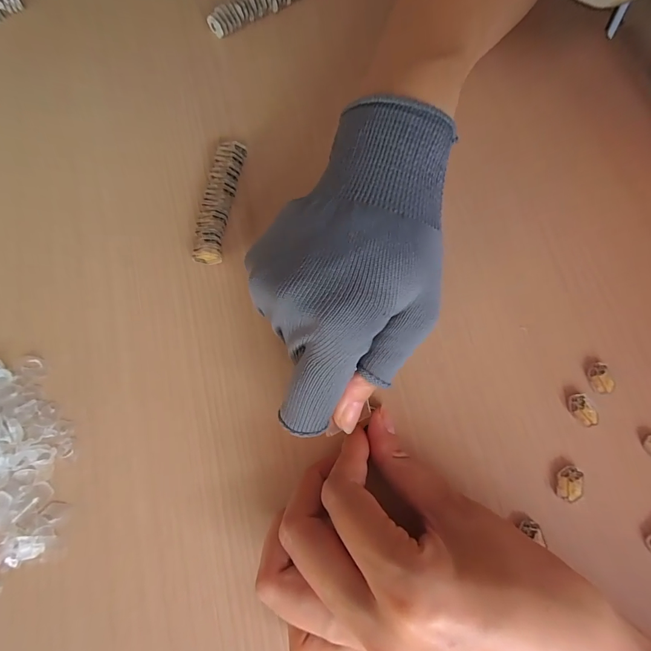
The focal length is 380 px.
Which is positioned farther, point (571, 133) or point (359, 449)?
point (571, 133)

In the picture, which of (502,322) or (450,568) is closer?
(450,568)

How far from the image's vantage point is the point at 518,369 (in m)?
0.204

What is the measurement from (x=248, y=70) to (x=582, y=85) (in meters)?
0.223

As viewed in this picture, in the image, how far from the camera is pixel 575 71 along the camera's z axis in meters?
0.260

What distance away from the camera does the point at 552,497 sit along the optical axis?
0.182 meters

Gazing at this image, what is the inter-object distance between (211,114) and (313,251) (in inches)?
6.61

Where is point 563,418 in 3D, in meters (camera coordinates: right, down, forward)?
(0.119, 0.047, 0.194)

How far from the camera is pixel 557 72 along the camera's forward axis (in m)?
0.259

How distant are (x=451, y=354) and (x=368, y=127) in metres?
0.122

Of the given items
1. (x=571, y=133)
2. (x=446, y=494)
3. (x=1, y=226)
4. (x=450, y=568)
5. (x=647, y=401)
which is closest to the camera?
(x=450, y=568)

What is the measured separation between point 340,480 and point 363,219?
0.105 metres

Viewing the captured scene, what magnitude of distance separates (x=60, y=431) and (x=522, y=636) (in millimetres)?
214

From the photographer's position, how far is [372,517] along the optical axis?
0.444ft

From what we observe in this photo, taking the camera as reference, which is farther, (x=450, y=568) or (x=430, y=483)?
(x=430, y=483)

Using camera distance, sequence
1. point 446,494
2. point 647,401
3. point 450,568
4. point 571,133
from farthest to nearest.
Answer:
point 571,133 → point 647,401 → point 446,494 → point 450,568

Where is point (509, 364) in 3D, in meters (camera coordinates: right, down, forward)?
(0.098, 0.021, 0.206)

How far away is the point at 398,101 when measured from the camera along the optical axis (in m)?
0.167

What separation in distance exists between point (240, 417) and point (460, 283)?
0.150 m

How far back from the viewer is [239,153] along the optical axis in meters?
0.234

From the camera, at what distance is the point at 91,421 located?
0.625 ft

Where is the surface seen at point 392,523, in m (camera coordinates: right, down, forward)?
(0.024, 0.071, 0.135)

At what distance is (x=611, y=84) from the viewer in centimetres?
26.3
